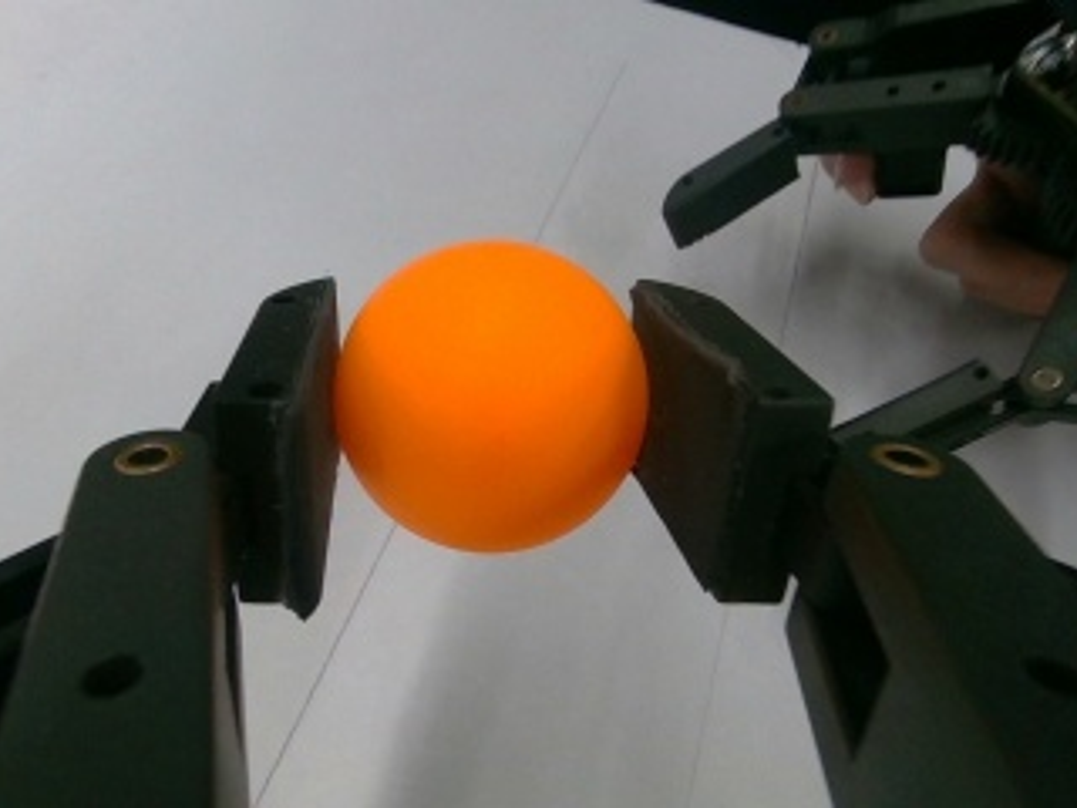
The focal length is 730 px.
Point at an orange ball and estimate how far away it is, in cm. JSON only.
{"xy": [489, 385], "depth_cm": 7.8}
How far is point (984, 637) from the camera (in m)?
0.054
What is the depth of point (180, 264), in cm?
25.0
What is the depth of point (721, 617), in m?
0.200
